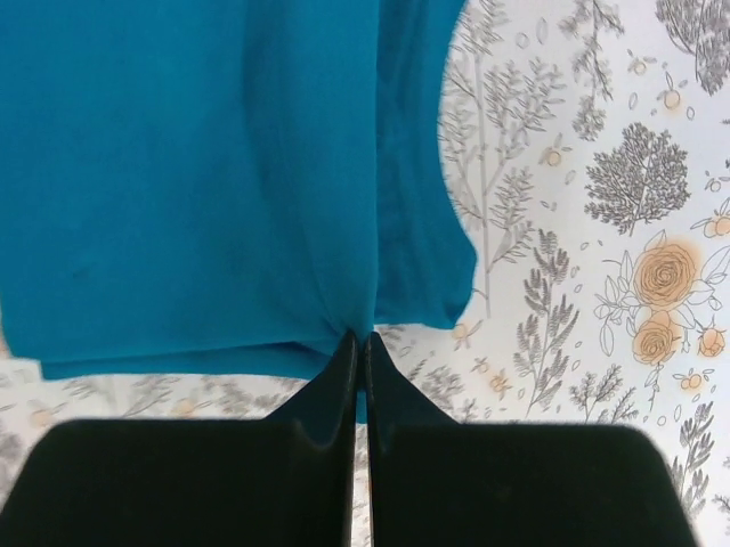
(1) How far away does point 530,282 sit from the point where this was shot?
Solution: Around 0.254 m.
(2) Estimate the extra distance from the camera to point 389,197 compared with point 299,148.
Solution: 0.063 m farther.
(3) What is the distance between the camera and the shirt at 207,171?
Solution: I'd say 0.176 m.
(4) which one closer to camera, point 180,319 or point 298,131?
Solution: Point 298,131 is the nearer one.
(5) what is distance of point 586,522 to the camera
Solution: Close to 0.029 m.
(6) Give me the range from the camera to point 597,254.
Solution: Depth: 0.254 m.
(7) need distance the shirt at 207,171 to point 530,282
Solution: It comes to 0.180 m.
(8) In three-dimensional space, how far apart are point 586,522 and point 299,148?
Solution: That's roughly 0.156 m.
